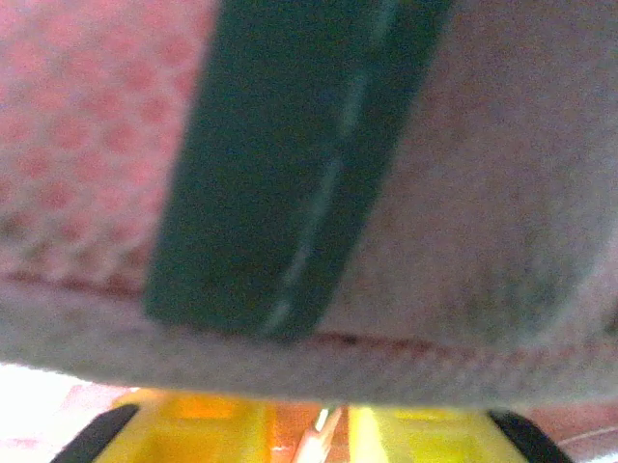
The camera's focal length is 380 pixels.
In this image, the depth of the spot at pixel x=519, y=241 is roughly 0.061 m.
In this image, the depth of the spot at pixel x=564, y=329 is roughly 0.065 m.
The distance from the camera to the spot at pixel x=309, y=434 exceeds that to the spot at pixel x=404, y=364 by 0.054 m.
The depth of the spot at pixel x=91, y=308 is 0.046 m.
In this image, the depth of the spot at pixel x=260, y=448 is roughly 0.060 m.
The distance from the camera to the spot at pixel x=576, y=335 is 0.065 m.
